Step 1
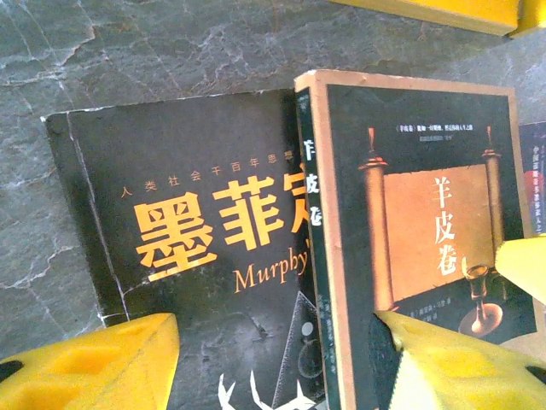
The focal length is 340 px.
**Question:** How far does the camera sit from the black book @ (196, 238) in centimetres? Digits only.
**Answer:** 12.1

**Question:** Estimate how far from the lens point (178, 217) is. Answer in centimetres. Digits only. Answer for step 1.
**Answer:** 11.8

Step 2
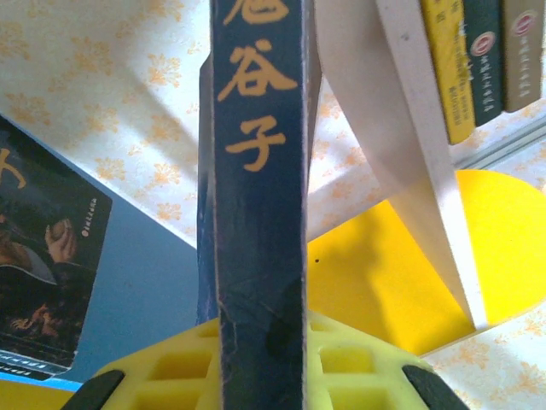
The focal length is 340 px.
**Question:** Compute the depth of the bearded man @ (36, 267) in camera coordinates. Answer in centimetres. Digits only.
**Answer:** 19.9

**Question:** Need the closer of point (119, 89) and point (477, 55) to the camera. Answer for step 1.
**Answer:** point (119, 89)

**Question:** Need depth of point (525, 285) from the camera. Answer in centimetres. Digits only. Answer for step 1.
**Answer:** 15.3

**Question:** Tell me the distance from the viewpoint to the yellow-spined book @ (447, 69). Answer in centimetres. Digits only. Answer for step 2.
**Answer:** 11.8

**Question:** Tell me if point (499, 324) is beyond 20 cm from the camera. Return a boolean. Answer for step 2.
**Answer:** true

